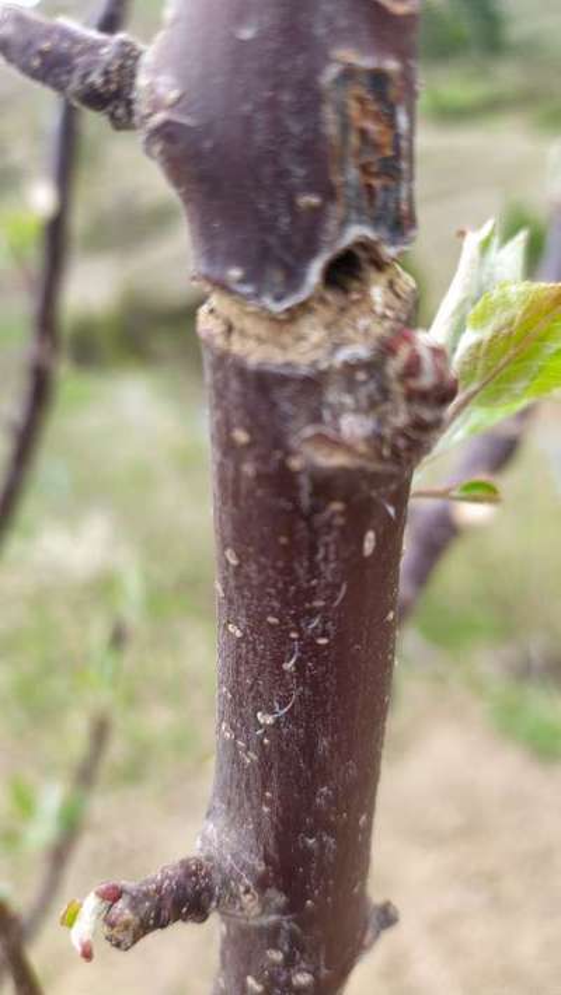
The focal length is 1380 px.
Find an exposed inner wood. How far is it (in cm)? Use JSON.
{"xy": [321, 320], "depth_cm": 16.3}
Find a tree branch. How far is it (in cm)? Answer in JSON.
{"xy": [159, 901], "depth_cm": 18.9}
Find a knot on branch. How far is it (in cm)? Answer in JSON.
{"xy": [383, 404], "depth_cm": 16.0}
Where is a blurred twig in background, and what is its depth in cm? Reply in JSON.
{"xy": [70, 827], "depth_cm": 50.0}
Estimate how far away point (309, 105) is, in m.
0.15
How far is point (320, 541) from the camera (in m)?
0.17
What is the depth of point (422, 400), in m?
0.16
